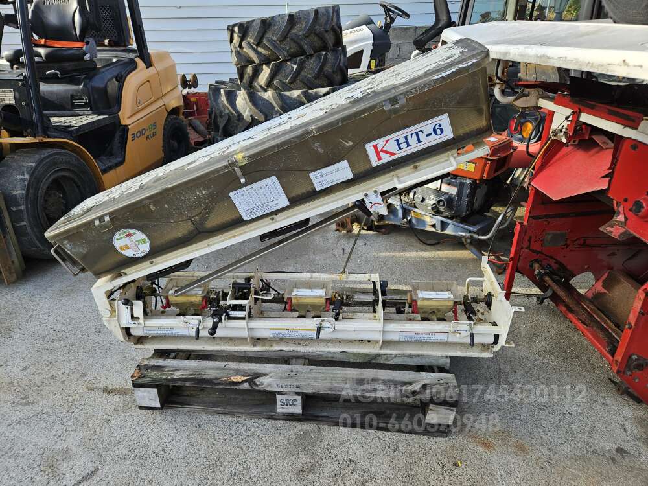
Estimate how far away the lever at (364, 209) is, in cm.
169.7
